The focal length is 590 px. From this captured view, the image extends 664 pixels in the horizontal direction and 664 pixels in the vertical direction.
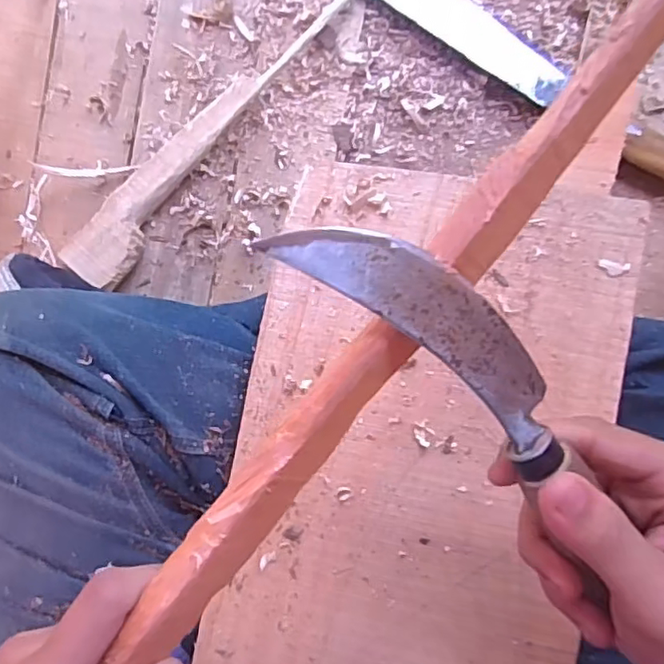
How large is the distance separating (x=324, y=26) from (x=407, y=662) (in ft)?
1.562

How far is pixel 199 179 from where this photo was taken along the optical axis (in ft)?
1.705

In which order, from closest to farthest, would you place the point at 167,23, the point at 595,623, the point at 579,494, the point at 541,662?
the point at 579,494
the point at 595,623
the point at 541,662
the point at 167,23

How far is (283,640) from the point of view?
0.331m

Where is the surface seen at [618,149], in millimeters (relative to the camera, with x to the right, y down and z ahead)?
(225, -143, 495)

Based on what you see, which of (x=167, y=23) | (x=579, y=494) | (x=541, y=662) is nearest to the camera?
(x=579, y=494)

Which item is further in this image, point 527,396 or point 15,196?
point 15,196

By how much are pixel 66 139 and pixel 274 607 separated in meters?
0.428

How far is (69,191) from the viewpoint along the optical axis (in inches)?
20.37

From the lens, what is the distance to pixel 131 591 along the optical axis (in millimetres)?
211

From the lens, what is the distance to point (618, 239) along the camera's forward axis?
1.125ft

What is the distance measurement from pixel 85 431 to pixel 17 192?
1.001 feet

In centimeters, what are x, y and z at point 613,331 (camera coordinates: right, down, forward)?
(15.3, 0.0, 33.9)

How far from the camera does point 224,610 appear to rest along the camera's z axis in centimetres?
33.5

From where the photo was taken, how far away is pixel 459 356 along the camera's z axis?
188 mm

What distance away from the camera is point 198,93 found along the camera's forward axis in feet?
1.692

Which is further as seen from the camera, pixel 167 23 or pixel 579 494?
pixel 167 23

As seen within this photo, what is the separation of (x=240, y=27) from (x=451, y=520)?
1.426ft

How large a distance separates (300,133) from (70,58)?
21.3 cm

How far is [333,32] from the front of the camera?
1.661ft

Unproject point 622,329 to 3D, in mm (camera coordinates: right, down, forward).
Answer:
(158, -1, 339)

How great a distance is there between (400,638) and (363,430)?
4.58 inches

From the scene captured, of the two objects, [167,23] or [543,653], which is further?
[167,23]
